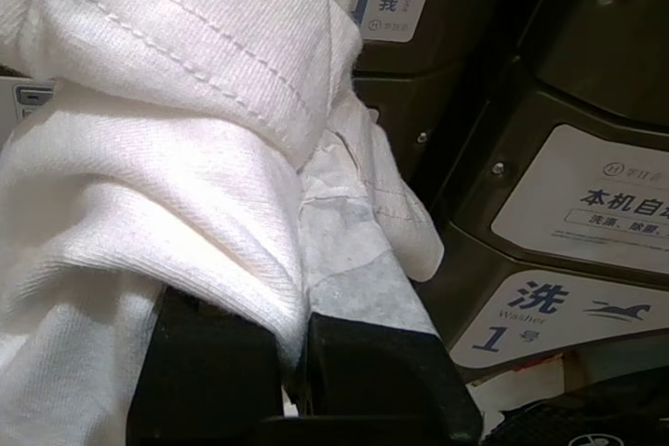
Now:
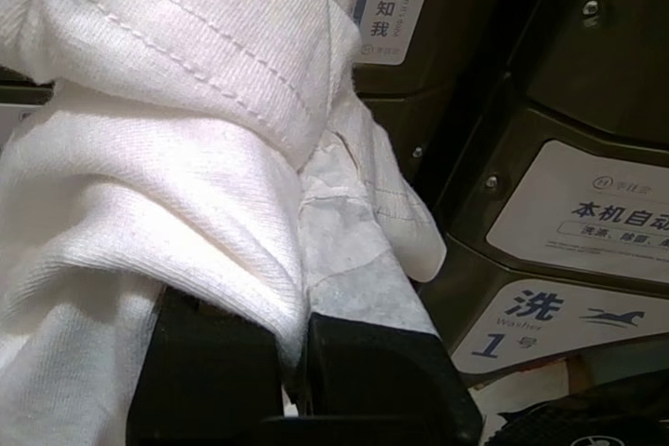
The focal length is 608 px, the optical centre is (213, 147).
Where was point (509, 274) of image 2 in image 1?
[513, 264]
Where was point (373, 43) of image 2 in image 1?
[381, 18]
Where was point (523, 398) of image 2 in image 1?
[520, 395]
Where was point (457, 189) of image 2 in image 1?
[462, 175]
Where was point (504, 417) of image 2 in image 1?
[503, 414]
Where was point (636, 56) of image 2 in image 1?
[653, 36]
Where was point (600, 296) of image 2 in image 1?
[606, 288]
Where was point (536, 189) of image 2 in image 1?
[544, 176]
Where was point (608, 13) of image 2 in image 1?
out of view
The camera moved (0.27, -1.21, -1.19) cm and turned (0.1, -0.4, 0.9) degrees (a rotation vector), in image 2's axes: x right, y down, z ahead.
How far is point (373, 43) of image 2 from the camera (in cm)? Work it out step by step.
In image 1: (381, 18)
Lens distortion: small
Without the rotation = (381, 18) rotated by (-0.1, 0.4, -0.9) degrees = (383, 16)
Disparity in y = 16 - 43 = -27 px
Pixels from centre = 16 - 147 = -131 px
Depth = (focal length · move down - pixels from centre · move ahead) / disparity = (608 · (-1.21) - (-131) · (-1.19)) / (-27) = (-735.68 - 155.89) / (-27) = -891.57 / (-27) = 33.0 cm
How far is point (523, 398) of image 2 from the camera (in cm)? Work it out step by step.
In image 1: (520, 395)
Lens distortion: small
Without the rotation = (520, 395) rotated by (-0.1, 0.4, -0.9) degrees = (529, 392)
Disparity in x = 529 - 523 = 6 px, too small to triangulate
Depth ≈ 56.9 cm
